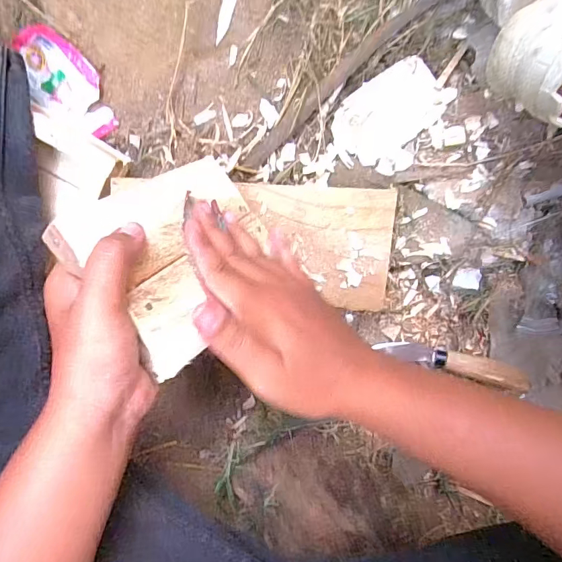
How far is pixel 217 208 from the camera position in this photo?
33.8cm

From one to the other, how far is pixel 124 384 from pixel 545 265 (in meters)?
0.414

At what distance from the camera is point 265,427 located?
19.59 inches

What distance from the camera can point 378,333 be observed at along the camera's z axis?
497 mm

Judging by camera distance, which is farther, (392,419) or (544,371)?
(544,371)

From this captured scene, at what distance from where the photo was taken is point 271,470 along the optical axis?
499 mm

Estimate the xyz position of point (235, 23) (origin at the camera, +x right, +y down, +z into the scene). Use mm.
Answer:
(-43, -245, 408)

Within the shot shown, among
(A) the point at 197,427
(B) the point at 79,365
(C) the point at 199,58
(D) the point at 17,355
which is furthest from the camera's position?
(A) the point at 197,427

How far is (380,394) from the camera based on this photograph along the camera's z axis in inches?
10.30

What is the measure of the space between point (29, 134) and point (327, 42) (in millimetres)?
298

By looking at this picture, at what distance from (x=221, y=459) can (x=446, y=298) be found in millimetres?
326

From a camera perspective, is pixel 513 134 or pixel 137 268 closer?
pixel 137 268

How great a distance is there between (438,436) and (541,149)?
0.350m

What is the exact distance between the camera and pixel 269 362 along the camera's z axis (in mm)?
256

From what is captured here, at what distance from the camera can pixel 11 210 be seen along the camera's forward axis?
37.8 centimetres

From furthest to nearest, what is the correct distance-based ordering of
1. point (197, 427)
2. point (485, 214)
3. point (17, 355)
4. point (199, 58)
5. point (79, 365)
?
point (197, 427) > point (485, 214) > point (199, 58) > point (17, 355) > point (79, 365)

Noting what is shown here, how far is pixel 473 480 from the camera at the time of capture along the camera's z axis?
0.803 feet

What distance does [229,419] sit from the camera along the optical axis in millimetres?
504

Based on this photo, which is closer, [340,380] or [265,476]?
[340,380]

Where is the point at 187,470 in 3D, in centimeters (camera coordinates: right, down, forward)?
(-11.3, 23.0, 52.2)

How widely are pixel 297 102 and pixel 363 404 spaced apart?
0.310m

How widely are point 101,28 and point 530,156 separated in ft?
1.447

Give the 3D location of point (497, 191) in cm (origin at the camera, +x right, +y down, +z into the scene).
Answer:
(22.8, -9.5, 45.3)
